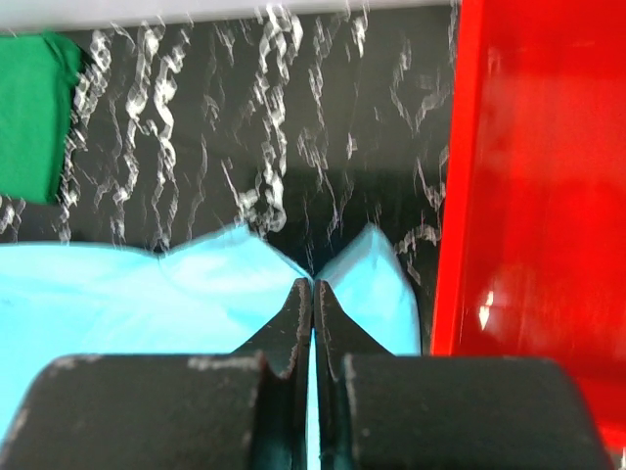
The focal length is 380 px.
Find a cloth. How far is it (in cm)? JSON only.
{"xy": [40, 63], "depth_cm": 45.7}
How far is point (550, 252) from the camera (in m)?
0.298
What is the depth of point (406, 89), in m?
0.338
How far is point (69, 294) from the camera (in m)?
0.459
